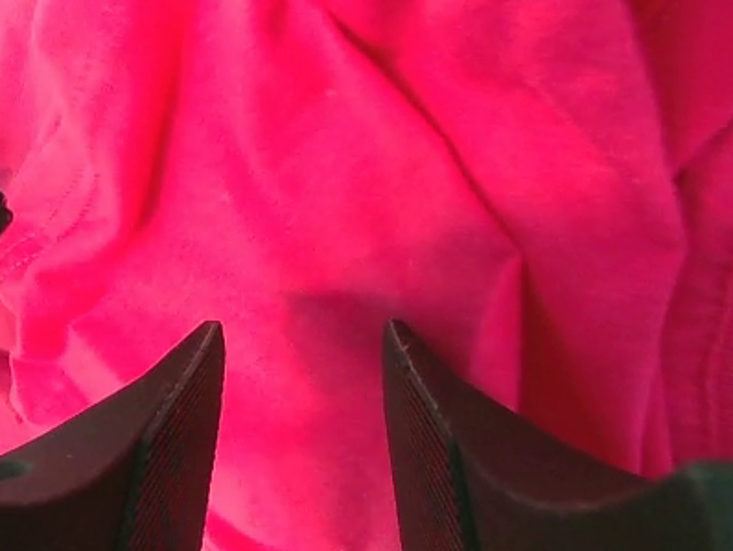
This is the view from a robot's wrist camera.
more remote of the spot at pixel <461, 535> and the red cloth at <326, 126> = The red cloth at <326, 126>
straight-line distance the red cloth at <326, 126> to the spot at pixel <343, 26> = 2 cm
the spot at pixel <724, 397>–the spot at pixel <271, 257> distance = 9 cm
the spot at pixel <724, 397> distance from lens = 12 cm
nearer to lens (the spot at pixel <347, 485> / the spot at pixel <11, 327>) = The spot at pixel <347, 485>
